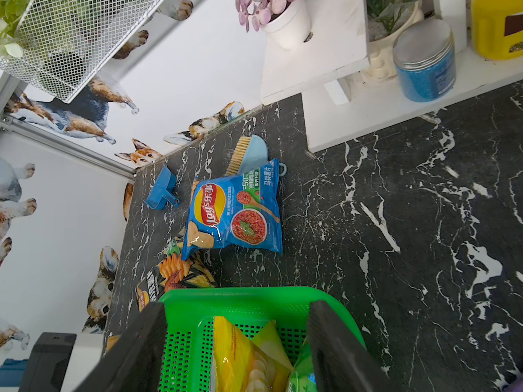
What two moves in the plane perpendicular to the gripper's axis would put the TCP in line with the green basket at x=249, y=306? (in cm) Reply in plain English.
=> The in-plane displacement from the gripper axis to the green basket at x=249, y=306 amounts to 1.6 cm to the right and 26.3 cm down.
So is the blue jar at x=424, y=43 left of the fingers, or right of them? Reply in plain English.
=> The side of the gripper that the blue jar at x=424, y=43 is on is the right.
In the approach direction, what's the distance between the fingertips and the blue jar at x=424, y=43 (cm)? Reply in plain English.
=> In the pointing direction, the distance still to close between the jaws and the blue jar at x=424, y=43 is 29.1 cm.
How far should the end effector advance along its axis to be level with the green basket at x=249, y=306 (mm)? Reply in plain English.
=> For the fingertips to be even with the green basket at x=249, y=306, the arm must advance 198 mm.
